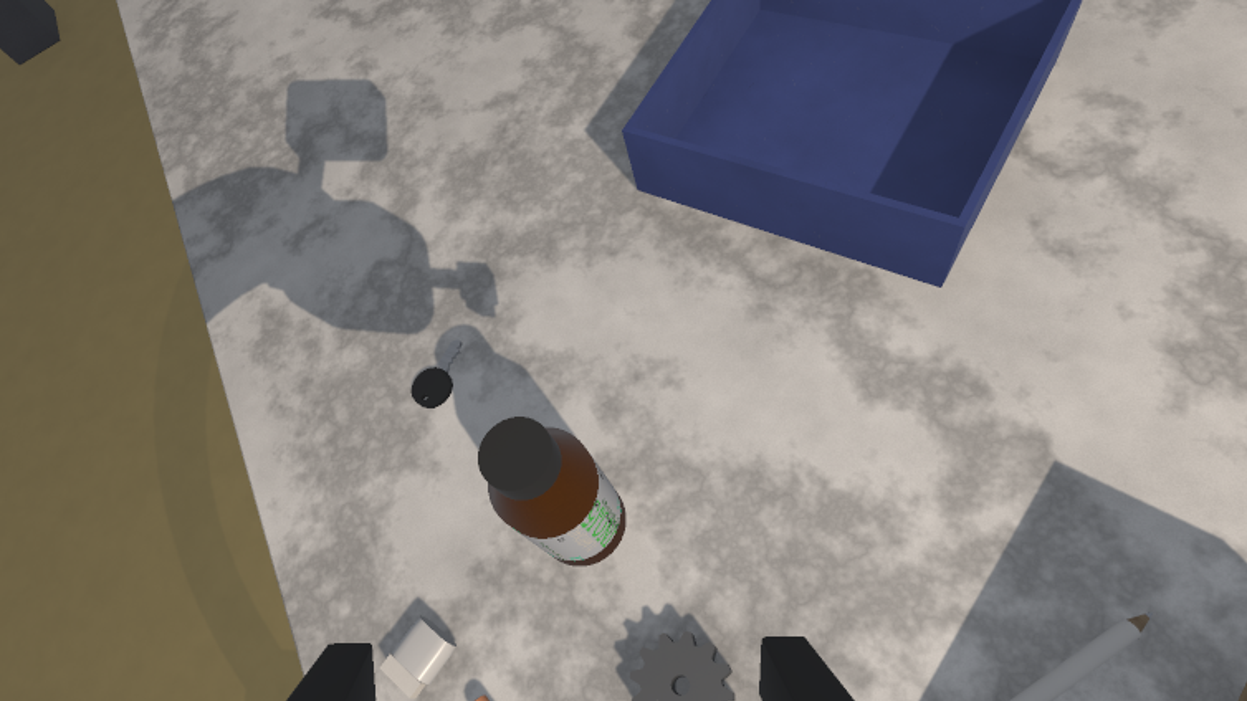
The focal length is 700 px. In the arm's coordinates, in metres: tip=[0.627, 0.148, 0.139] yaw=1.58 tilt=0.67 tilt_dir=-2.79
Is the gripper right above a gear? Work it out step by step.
Gear: pixel (665, 695)
Spot straight below the gripper: (690, 697)
Gap right in the picture ~ -0.011 m
Gap up in the picture ~ 0.001 m
Picture right, in the arm's axes = (cos(yaw), sin(yaw)) = (cos(1.58), sin(1.58)) = (-0.009, 1.000)
Picture up, in the arm's axes = (-sin(yaw), cos(yaw)) = (-1.000, -0.009)
Move = gap right * picture right + gap up * picture up = -0.011 * (-0.009, 1.000) + 0.001 * (-1.000, -0.009) = (-0.001, -0.011) m
Target = tip + move = (0.627, 0.148) + (-0.001, -0.011) = (0.626, 0.137) m
Distance to move = sqrt((-0.001)**2 + (-0.011)**2) = 0.011 m
Lined up (within 0.02 m)? 0.011 < 0.02, so yes
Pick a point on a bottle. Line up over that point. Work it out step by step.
Bottle: pixel (551, 491)
Spot straight below the gripper: (690, 697)
Gap right in the picture ~ -0.040 m
Gap up in the picture ~ 0.072 m
Picture right, in the arm's axes = (cos(yaw), sin(yaw)) = (cos(1.58), sin(1.58)) = (-0.009, 1.000)
Picture up, in the arm's axes = (-sin(yaw), cos(yaw)) = (-1.000, -0.009)
Move = gap right * picture right + gap up * picture up = -0.040 * (-0.009, 1.000) + 0.072 * (-1.000, -0.009) = (-0.072, -0.041) m
Target = tip + move = (0.627, 0.148) + (-0.072, -0.041) = (0.555, 0.107) m
Distance to move = sqrt((-0.072)**2 + (-0.041)**2) = 0.083 m
Lined up before the move (within 0.02 m)? 0.083 >= 0.02, so no
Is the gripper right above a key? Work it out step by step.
Key: pixel (435, 381)
Spot straight below the gripper: (690, 697)
Gap right in the picture ~ -0.136 m
Gap up in the picture ~ 0.175 m
Picture right, in the arm's axes = (cos(yaw), sin(yaw)) = (cos(1.58), sin(1.58)) = (-0.009, 1.000)
Picture up, in the arm's axes = (-sin(yaw), cos(yaw)) = (-1.000, -0.009)
Move = gap right * picture right + gap up * picture up = -0.136 * (-0.009, 1.000) + 0.175 * (-1.000, -0.009) = (-0.174, -0.138) m
Target = tip + move = (0.627, 0.148) + (-0.174, -0.138) = (0.453, 0.010) m
Distance to move = sqrt((-0.174)**2 + (-0.138)**2) = 0.222 m
Lined up (within 0.02 m)? 0.222 >= 0.02, so no
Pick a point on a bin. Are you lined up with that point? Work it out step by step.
Bin: pixel (849, 119)
Spot straight below the gripper: (690, 697)
Gap right in the picture ~ 0.119 m
Gap up in the picture ~ 0.312 m
Picture right, in the arm's axes = (cos(yaw), sin(yaw)) = (cos(1.58), sin(1.58)) = (-0.009, 1.000)
Picture up, in the arm's axes = (-sin(yaw), cos(yaw)) = (-1.000, -0.009)
Move = gap right * picture right + gap up * picture up = 0.119 * (-0.009, 1.000) + 0.312 * (-1.000, -0.009) = (-0.313, 0.116) m
Target = tip + move = (0.627, 0.148) + (-0.313, 0.116) = (0.314, 0.264) m
Distance to move = sqrt((-0.313)**2 + 0.116**2) = 0.334 m
Lined up (within 0.02 m)? 0.334 >= 0.02, so no
